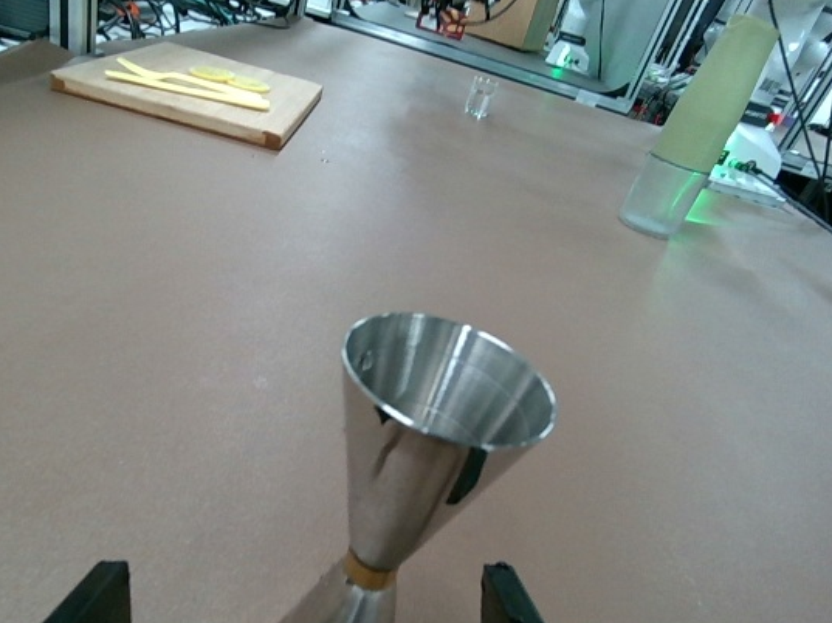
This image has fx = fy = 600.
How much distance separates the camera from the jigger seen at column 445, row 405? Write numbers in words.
Six inches.

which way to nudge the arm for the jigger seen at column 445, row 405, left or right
Right.

